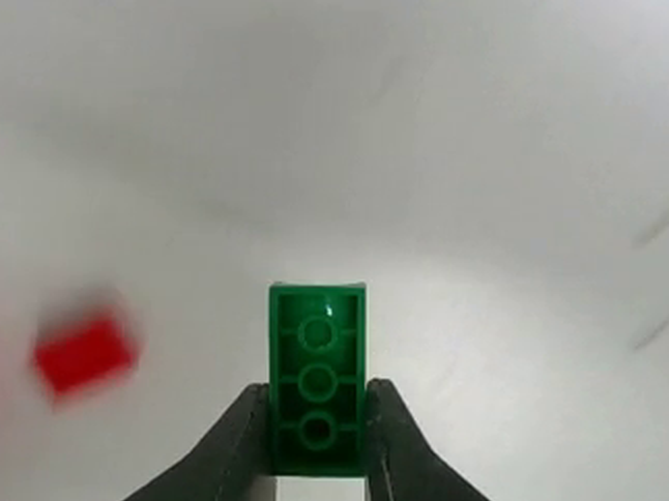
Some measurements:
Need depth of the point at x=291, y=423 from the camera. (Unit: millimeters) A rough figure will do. 132mm
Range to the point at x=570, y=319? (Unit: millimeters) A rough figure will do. 191mm
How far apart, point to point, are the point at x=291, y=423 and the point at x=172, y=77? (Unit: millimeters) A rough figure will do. 87mm
